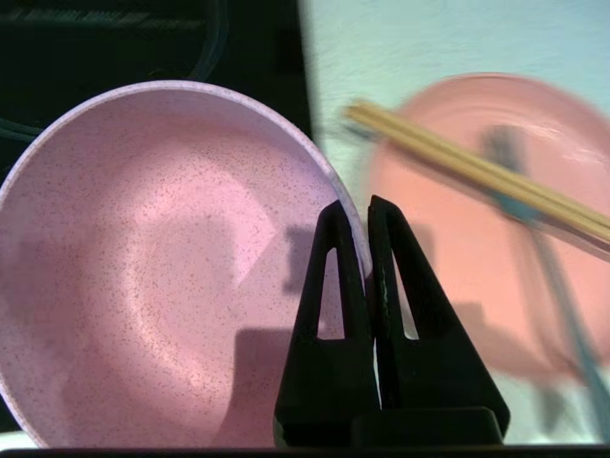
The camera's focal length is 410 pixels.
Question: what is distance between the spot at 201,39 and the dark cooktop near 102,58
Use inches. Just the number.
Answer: 2.5

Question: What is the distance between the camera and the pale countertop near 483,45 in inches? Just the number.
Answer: 12.2

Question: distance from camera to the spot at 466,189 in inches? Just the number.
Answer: 10.1

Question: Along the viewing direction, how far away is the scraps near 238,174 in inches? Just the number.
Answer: Not in frame.

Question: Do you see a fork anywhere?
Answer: Yes.

